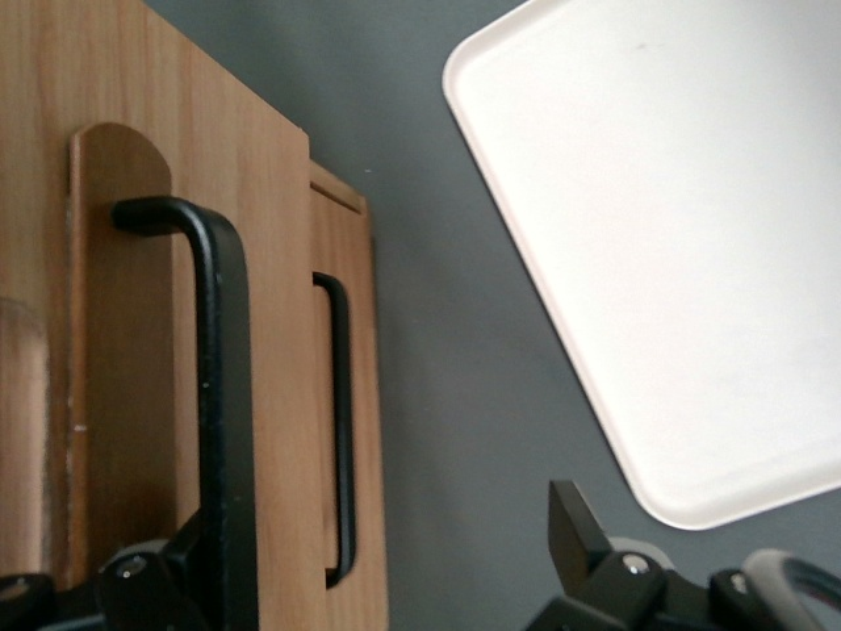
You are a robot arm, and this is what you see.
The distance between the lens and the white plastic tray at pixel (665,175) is 13.8 inches.
